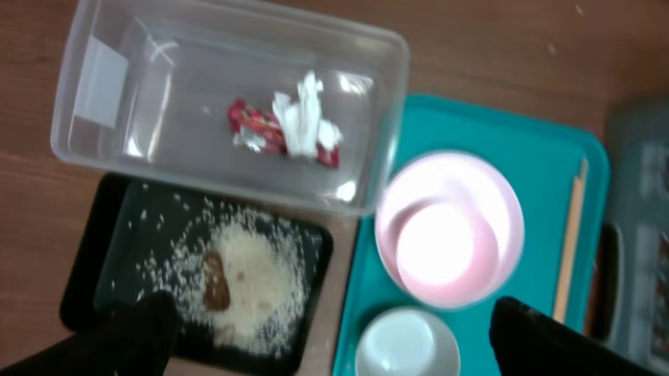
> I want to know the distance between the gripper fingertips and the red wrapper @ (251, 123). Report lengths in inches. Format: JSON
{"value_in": 12.9}
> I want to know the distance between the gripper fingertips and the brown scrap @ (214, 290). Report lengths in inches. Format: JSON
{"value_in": 13.4}
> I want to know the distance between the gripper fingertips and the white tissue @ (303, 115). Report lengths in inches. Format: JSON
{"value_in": 11.7}
